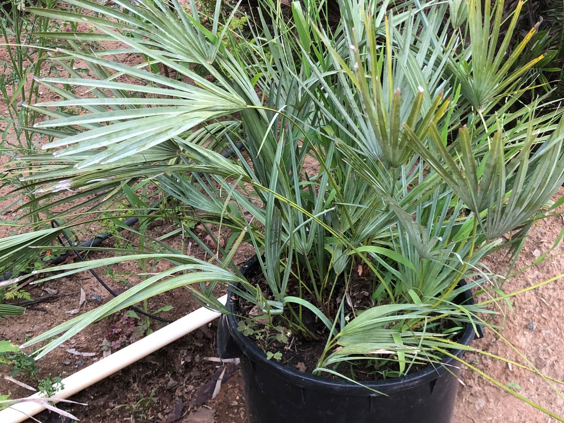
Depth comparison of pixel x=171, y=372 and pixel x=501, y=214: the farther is pixel x=171, y=372.
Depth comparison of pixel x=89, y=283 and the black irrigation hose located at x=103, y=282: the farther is pixel x=89, y=283.
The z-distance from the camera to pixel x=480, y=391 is 165 cm.
